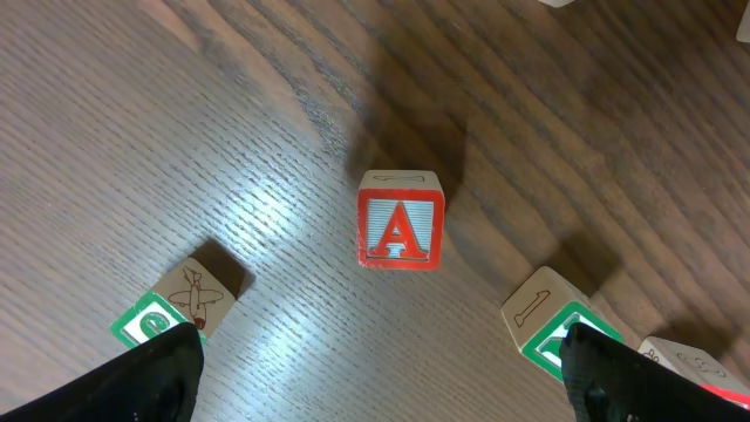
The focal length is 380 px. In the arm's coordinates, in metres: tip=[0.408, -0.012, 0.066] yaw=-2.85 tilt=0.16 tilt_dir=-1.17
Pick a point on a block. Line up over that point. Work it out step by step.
Block: at (400, 195)
Where the gripper would land: (377, 268)
Error right in the picture ≈ 0.007 m
Error up in the picture ≈ 0.028 m
Picture right, in the arm's axes = (cos(yaw), sin(yaw)) = (cos(-2.85), sin(-2.85)) = (-0.958, -0.287)
Picture up, in the arm's axes = (-sin(yaw), cos(yaw)) = (0.287, -0.958)
Move = error right × picture right + error up × picture up = 0.007 × (-0.958, -0.287) + 0.028 × (0.287, -0.958) = (0.001, -0.029) m
Goal = tip + move = (0.408, -0.012) + (0.001, -0.029) = (0.409, -0.041) m
Length of the move = √(0.001² + (-0.029)²) = 0.029 m
Lined up already (within 0.02 m)? 0.029 ≥ 0.02, so no
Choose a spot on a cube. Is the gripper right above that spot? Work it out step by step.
Cube: at (681, 358)
Where the gripper would land: (377, 268)
Error right in the picture ≈ 0.132 m
Error up in the picture ≈ -0.046 m
Picture right, in the arm's axes = (cos(yaw), sin(yaw)) = (cos(-2.85), sin(-2.85)) = (-0.958, -0.287)
Picture up, in the arm's axes = (-sin(yaw), cos(yaw)) = (0.287, -0.958)
Move = error right × picture right + error up × picture up = 0.132 × (-0.958, -0.287) + (-0.046) × (0.287, -0.958) = (-0.140, 0.006) m
Goal = tip + move = (0.408, -0.012) + (-0.140, 0.006) = (0.268, -0.006) m
Length of the move = √((-0.140)² + 0.006²) = 0.140 m
Lined up (within 0.02 m)? 0.140 ≥ 0.02, so no
